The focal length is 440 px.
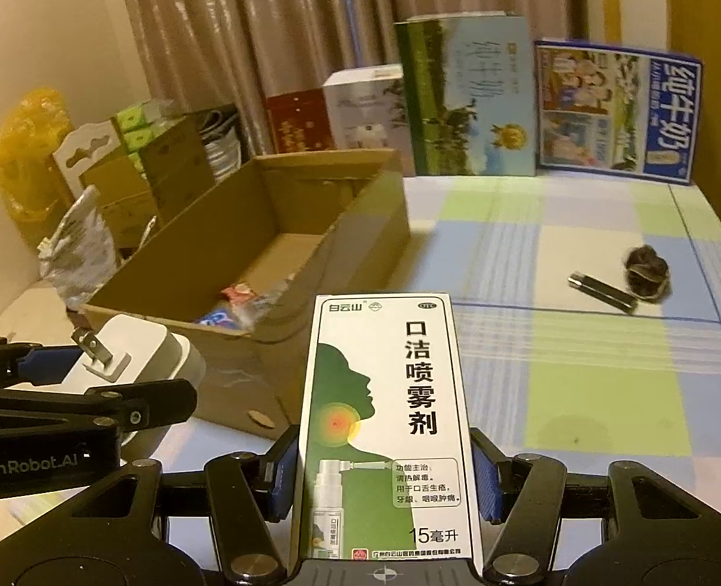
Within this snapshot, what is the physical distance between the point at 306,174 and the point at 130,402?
485 millimetres

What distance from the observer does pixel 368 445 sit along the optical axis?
12.1 centimetres

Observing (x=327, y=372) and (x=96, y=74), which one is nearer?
(x=327, y=372)

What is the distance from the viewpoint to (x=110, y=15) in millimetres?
1557

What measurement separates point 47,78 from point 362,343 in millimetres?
2006

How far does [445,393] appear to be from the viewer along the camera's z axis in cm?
13.2

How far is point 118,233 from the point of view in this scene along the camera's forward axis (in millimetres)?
1263

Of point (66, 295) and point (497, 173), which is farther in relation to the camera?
point (66, 295)

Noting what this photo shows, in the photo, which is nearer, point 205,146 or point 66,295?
point 66,295

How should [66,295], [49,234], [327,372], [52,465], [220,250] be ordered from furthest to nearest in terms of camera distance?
[49,234] → [66,295] → [220,250] → [327,372] → [52,465]

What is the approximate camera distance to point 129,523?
0.198 feet

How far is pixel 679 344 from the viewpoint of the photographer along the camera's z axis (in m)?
0.362

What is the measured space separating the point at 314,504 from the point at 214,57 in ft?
6.405

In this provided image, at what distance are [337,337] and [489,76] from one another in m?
0.605

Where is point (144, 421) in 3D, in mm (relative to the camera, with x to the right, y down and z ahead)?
(-80, 45, 146)

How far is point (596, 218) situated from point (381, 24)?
121.4cm

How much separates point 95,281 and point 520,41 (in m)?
1.186

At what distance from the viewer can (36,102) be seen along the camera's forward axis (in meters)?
1.218

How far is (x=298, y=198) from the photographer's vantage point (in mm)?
616

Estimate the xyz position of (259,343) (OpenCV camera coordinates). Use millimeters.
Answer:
(-68, 33, 294)

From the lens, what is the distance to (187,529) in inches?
12.62

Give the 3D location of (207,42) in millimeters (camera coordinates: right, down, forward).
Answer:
(-654, -1067, 1597)

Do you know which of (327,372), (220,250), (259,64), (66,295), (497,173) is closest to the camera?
(327,372)
